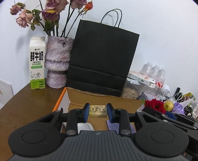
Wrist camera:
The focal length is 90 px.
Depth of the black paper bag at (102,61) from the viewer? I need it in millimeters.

approximately 370 mm

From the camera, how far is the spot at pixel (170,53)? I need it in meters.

approximately 0.451 m

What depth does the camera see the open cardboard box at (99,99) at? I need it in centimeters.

approximately 34.0 cm

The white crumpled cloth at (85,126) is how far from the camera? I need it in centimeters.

approximately 25.0 cm

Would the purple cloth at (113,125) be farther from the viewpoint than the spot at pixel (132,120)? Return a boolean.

true

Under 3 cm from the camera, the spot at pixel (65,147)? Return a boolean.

false

